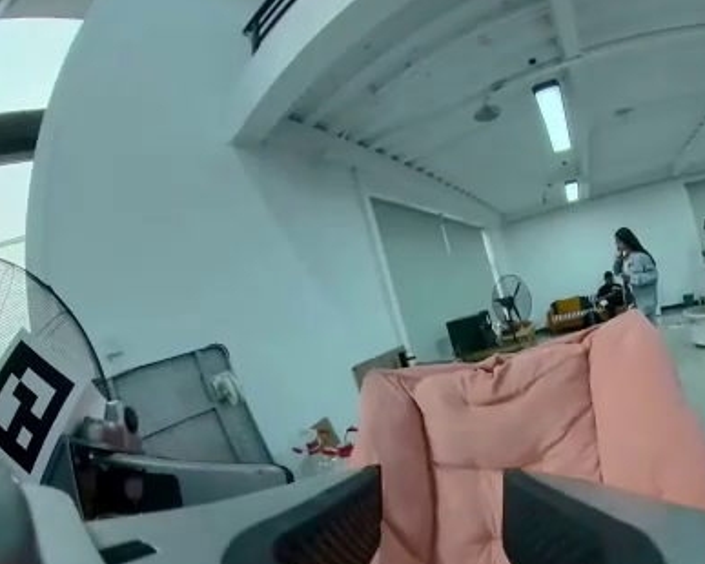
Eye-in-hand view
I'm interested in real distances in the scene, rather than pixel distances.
- how far is it the spot at pixel (x=288, y=381) to the spot at pixel (x=427, y=77)
- 2.59 m.
- Which is the more faraway one, the spot at pixel (x=594, y=259) or the spot at pixel (x=288, y=381)?
- The spot at pixel (x=594, y=259).
- At what distance from the camera does the spot at pixel (x=474, y=199) appear?
- 4.96 m.
- Taking the spot at pixel (x=427, y=77) as the closer one, how much farther is the spot at pixel (x=571, y=210)?
- 2.42 m.
